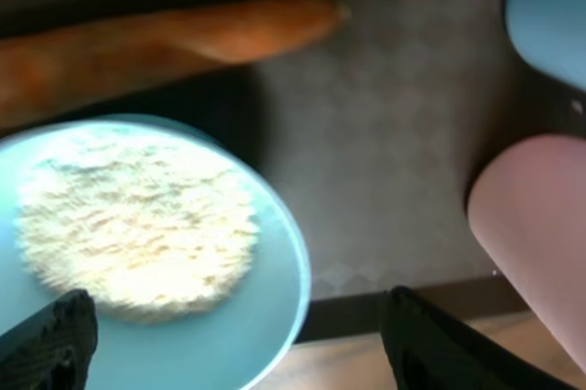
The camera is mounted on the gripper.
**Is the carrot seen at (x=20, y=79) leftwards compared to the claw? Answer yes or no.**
Yes

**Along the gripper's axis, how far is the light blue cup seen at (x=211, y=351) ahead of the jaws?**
Close to 4.6 cm.

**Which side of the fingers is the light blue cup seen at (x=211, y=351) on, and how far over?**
For the light blue cup seen at (x=211, y=351): 0.9 cm left.

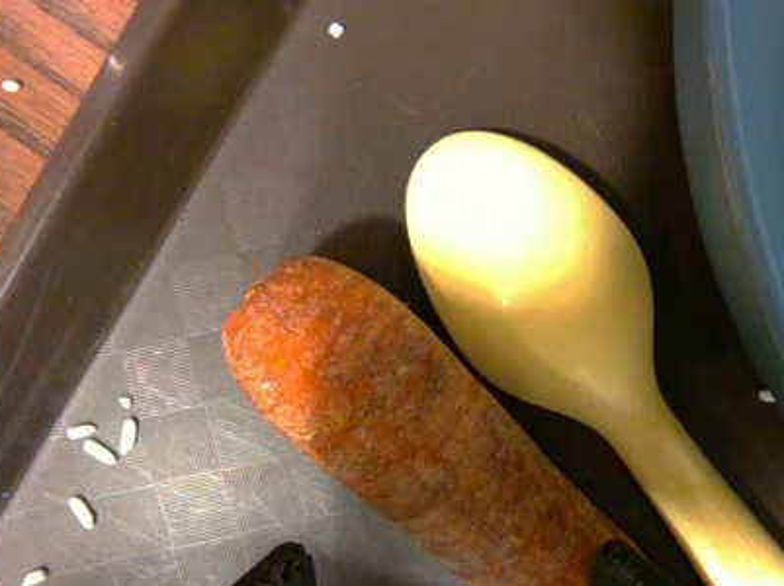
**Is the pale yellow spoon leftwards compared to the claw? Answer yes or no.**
No

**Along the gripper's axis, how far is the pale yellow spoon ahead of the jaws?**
Close to 2.9 cm.

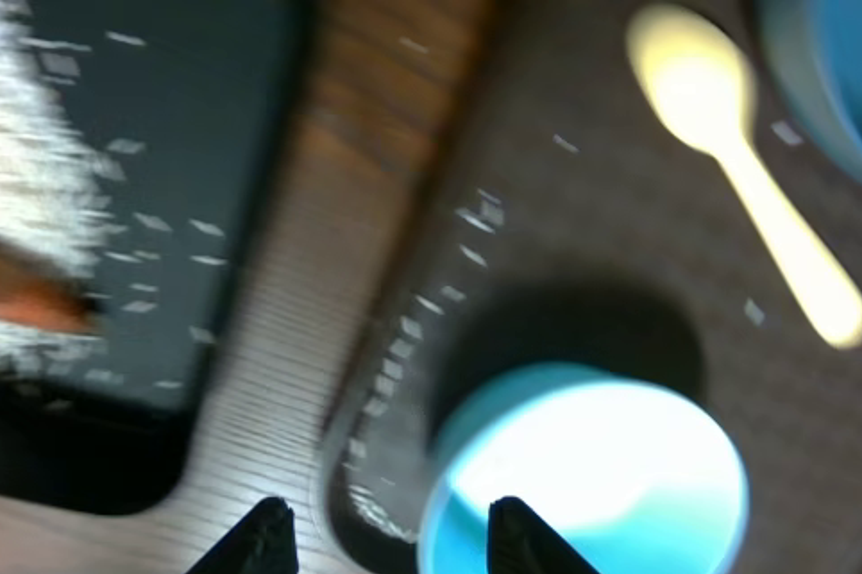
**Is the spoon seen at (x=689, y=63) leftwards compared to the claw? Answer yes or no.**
No

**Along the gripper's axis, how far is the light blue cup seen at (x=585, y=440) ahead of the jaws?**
Close to 13.0 cm.

